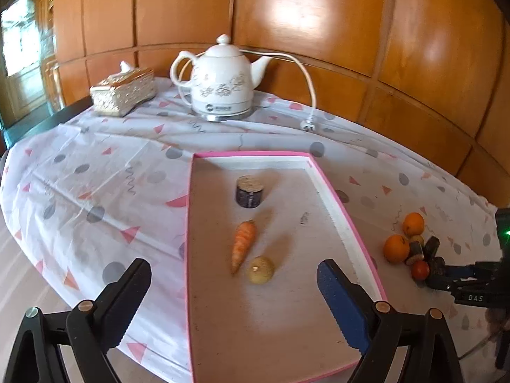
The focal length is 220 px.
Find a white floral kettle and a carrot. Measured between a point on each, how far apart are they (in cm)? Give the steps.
White floral kettle: at (222, 82), depth ≈ 41.0 cm
Carrot: at (245, 233), depth ≈ 22.7 cm
Gap across the image ≈ 28.4 cm
Depth gap = 41.0 - 22.7 = 18.3 cm
Total distance = √(gap across the image² + depth gap²) = √(28.4² + 18.3²) = 33.8 cm
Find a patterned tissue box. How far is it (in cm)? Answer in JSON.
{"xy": [121, 92], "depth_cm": 45.7}
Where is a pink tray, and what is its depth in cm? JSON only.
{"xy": [275, 335], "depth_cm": 16.8}
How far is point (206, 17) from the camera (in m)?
0.451
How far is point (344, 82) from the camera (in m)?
0.437
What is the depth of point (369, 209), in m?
0.301
